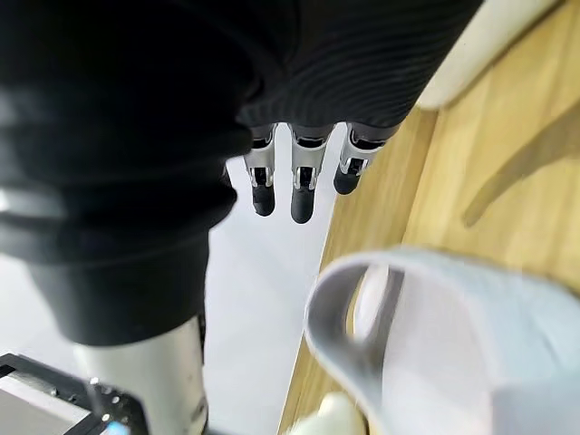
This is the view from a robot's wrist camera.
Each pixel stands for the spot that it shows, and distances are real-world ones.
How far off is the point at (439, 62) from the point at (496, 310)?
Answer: 76 millimetres or so.
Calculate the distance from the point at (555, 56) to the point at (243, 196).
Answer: 312 millimetres
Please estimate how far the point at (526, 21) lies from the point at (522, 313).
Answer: Looks like 117 millimetres.
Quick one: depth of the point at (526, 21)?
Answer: It's about 107 millimetres away.
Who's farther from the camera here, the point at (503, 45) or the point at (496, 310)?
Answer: The farther one is the point at (503, 45).
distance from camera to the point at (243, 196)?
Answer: About 367 millimetres from the camera.
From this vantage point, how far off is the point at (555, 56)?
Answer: Depth: 95 millimetres.
